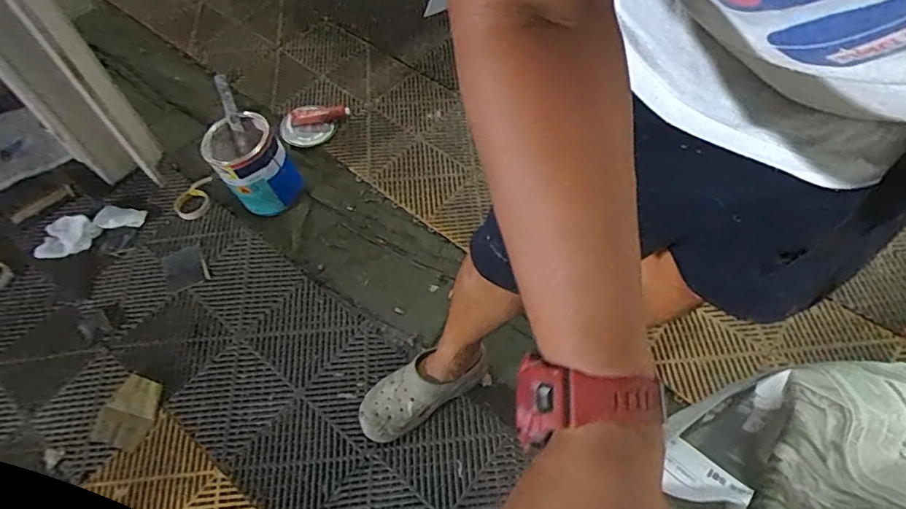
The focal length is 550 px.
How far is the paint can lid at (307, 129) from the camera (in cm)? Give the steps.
Opposite edges: (278, 128), (336, 127)
Actual size ≈ 16.3 cm
Apparent size = sqrt((336 - 278)^2 + (128 - 127)^2) = 58 px
Depth = focal length * actual size / apparent size = 550 * 16.3 / 58 = 154.6 cm
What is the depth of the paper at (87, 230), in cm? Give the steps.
Opposite edges: (33, 250), (147, 216)
Actual size ≈ 29.5 cm
Apparent size = sqrt((147 - 33)^2 + (250 - 216)^2) = 119 px
Depth = focal length * actual size / apparent size = 550 * 29.5 / 119 = 136.3 cm
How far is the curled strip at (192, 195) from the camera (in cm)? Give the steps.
Opposite edges: (174, 211), (213, 177)
Actual size ≈ 13.3 cm
Apparent size = sqrt((213 - 174)^2 + (211 - 177)^2) = 52 px
Depth = focal length * actual size / apparent size = 550 * 13.3 / 52 = 140.7 cm
